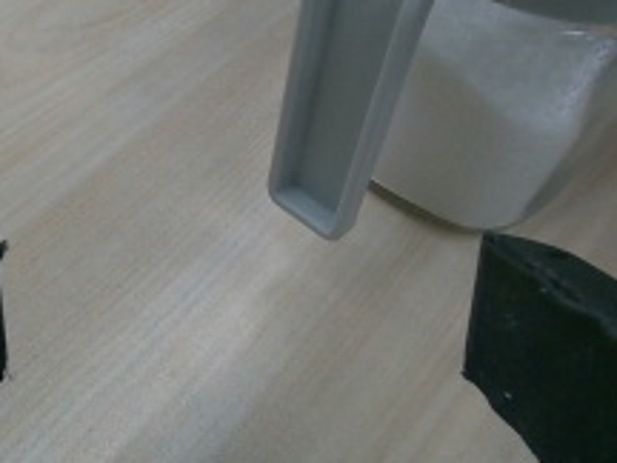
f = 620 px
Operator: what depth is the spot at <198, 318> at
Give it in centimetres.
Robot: 15.8 centimeters
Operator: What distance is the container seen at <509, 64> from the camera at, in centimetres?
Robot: 14.4 centimeters
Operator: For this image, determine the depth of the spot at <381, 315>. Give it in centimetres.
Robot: 16.6 centimeters
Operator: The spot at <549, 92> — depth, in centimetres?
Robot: 14.8 centimeters
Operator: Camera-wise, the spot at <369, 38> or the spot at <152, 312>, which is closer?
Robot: The spot at <369, 38>
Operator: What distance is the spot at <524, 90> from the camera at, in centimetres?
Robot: 14.6 centimeters
